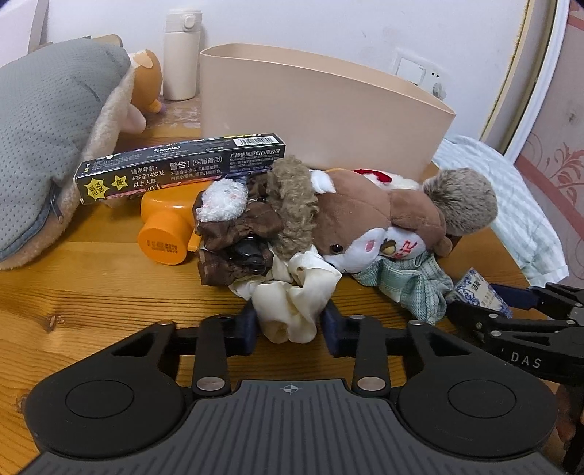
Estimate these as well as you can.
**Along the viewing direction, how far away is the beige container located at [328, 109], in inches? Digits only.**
9.4

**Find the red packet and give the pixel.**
No red packet in view.

